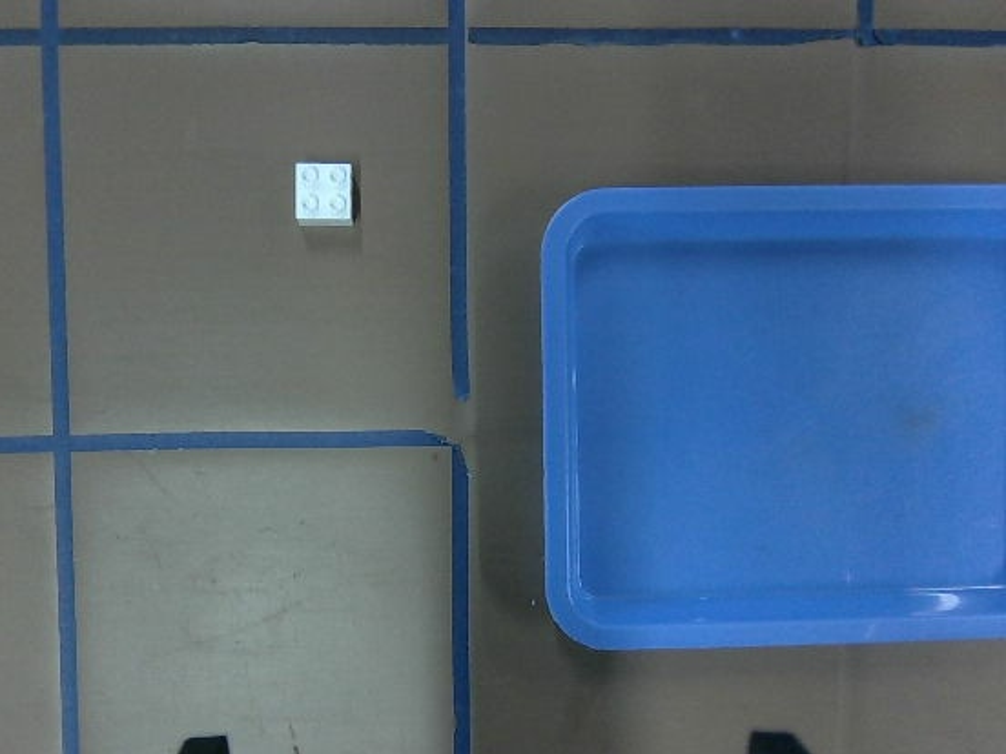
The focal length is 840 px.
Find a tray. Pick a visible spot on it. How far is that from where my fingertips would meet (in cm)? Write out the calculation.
Where the fingertips would meet: at (492, 742), depth ~ 16.0 cm
Tray: at (777, 359), depth ~ 51.7 cm
Ahead = object depth - fingertip depth = 51.7 - 16.0 = 35.7 cm
Right of the fingertips ~ 20.1 cm
Down from the fingertips ~ -10.5 cm
Total distance = sqrt(ahead**2 + right**2 + down**2) = sqrt(35.7**2 + 20.1**2 + (-10.5)**2) = 42.3 cm
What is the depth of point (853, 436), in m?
0.52
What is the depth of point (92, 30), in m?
0.50
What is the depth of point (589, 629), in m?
0.49
